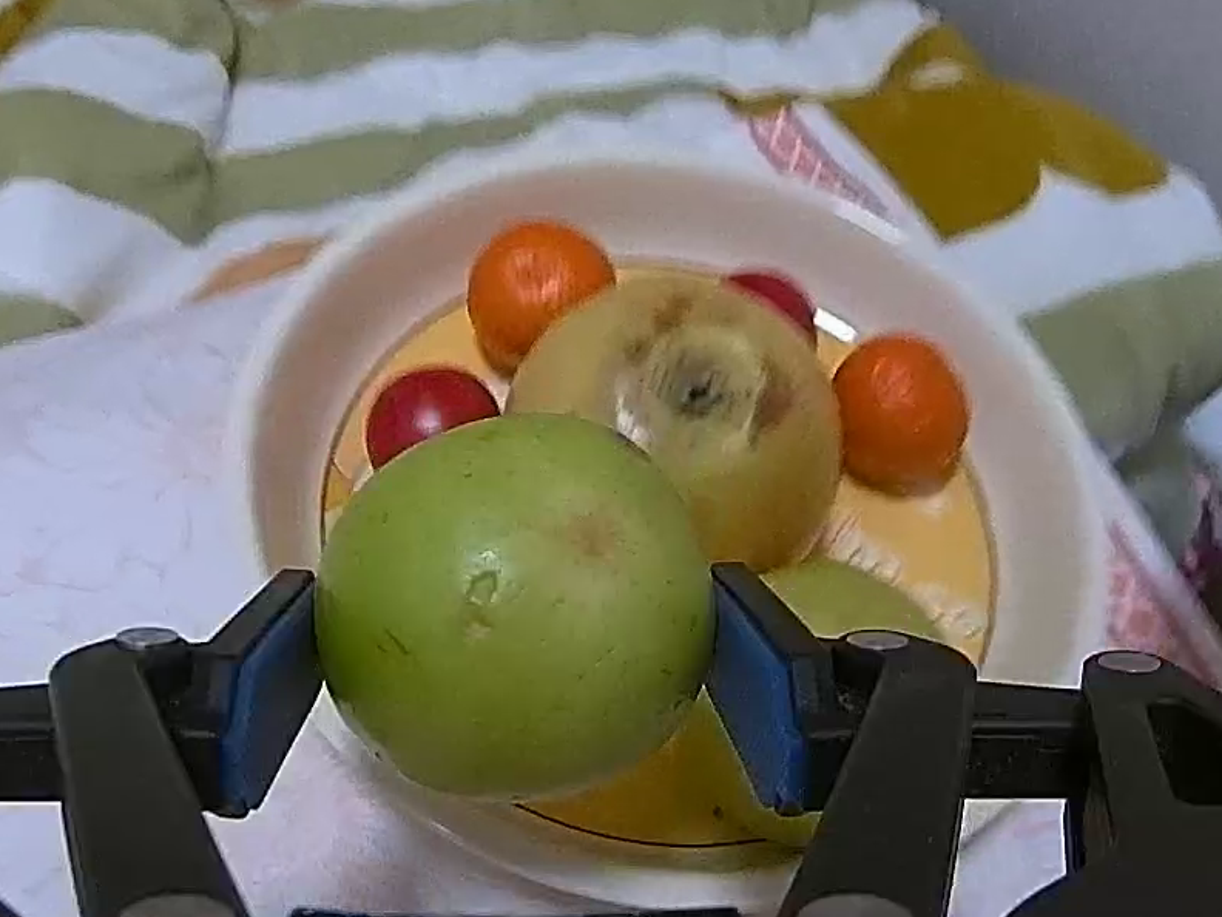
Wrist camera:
> Which has the larger depth value, the cream plate near (1026,399) or the yellow-brown pear near (695,422)? Return JSON.
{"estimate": "cream plate"}
> From this photo, how wide is the green apple near (513,624)? [millimeters] Return JSON.
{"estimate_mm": 46}
